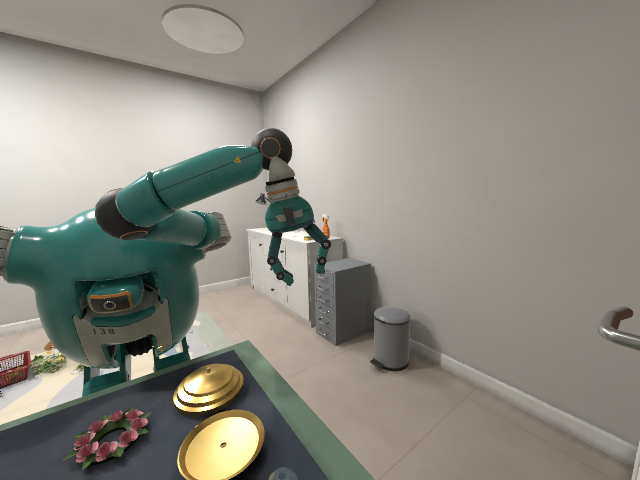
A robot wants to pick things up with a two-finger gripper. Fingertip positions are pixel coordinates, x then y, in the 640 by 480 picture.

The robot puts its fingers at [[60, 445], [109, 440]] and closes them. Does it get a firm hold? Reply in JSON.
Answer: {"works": true}

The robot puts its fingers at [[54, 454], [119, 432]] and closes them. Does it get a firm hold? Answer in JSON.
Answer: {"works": true}

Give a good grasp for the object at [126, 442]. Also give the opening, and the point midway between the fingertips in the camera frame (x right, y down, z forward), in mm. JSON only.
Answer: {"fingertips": [[55, 465], [106, 440]], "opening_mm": 58, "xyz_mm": [-359, 320, 400]}

